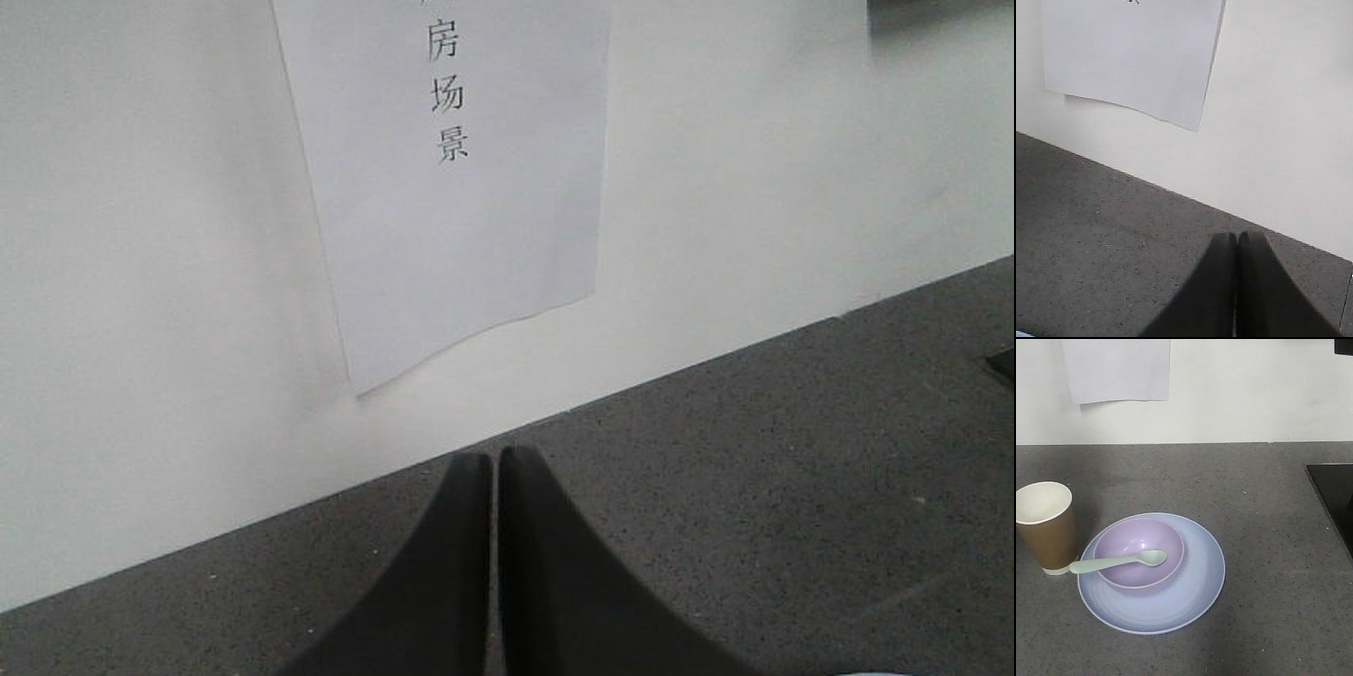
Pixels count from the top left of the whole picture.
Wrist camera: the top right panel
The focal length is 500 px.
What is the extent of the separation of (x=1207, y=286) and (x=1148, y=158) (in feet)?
1.999

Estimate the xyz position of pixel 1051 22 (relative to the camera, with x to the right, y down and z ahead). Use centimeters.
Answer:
(-15.4, -17.0, 60.2)

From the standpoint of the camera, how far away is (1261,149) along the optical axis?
23.89 inches

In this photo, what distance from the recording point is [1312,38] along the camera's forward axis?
1.649 feet

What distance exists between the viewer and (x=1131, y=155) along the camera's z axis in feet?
2.316

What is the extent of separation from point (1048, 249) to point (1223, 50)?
1.006ft

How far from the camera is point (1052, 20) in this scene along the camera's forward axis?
600 millimetres

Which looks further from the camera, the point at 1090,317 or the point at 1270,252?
the point at 1090,317

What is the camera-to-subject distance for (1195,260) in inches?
24.43

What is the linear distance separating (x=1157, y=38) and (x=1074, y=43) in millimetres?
107

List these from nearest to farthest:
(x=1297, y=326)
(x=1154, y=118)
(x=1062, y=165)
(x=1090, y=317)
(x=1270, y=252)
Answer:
(x=1297, y=326)
(x=1270, y=252)
(x=1090, y=317)
(x=1154, y=118)
(x=1062, y=165)

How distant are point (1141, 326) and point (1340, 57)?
0.349 metres

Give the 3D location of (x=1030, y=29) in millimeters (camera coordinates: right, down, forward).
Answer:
(-193, -177, 660)

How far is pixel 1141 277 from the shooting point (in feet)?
1.951

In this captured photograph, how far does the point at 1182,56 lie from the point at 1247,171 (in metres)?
0.167

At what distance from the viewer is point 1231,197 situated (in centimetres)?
67.1

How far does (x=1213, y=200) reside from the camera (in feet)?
2.252

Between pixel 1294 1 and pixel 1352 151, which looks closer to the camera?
pixel 1294 1

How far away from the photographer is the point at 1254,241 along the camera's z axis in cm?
11.3

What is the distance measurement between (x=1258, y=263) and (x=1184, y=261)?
0.527m

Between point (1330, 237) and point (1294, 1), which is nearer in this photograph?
point (1294, 1)

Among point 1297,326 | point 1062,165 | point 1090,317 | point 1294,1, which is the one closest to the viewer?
point 1297,326

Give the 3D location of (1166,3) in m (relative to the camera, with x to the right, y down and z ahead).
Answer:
(-0.019, -0.180, 0.547)
